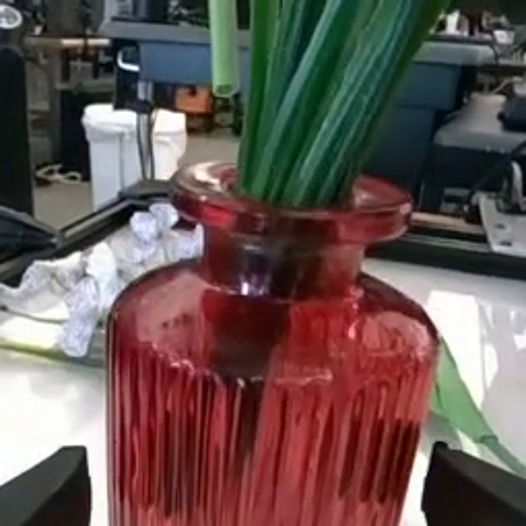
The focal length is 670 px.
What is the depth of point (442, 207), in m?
0.752
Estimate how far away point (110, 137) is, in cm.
274.7
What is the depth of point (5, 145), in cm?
220.6
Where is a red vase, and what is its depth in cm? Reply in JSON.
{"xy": [275, 353], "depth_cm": 8.7}
